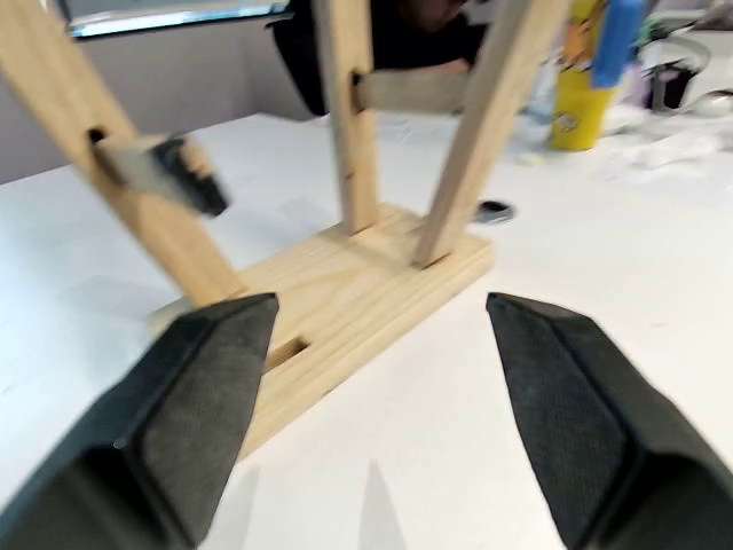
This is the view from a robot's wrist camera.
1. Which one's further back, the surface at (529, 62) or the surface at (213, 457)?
surface at (529, 62)
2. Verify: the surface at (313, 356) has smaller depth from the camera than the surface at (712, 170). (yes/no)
Yes
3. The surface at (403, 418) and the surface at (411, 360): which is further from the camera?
surface at (411, 360)
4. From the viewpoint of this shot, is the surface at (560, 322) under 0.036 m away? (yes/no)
No
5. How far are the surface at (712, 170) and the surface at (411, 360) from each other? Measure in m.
0.473
